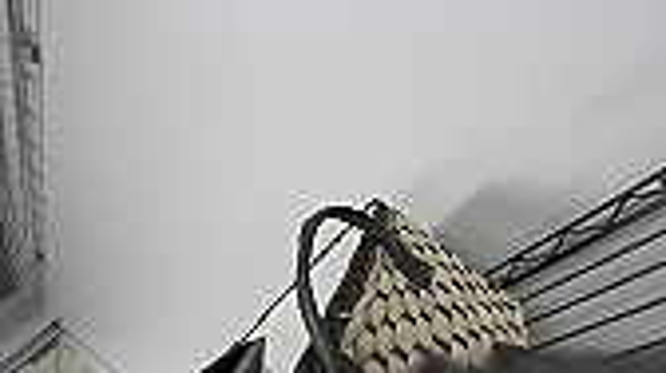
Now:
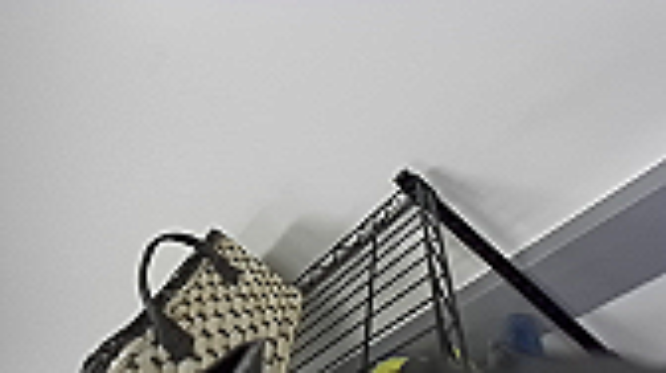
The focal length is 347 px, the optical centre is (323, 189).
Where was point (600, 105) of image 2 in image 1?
out of view
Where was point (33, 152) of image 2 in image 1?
[135, 120]
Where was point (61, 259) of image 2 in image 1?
[172, 240]
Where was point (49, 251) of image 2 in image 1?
[160, 231]
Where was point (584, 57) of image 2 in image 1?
out of view
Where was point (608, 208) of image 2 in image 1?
out of view
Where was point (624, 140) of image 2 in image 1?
out of view
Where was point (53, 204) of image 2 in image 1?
[159, 179]
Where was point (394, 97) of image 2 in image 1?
out of view
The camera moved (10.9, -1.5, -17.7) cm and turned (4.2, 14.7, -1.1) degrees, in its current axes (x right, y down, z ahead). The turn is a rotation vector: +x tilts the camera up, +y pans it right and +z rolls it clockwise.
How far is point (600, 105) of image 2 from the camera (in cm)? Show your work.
In image 1: out of view, so can't triangulate
Depth: about 43.7 cm
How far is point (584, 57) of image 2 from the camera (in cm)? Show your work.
In image 1: out of view, so can't triangulate
Depth: about 42.4 cm
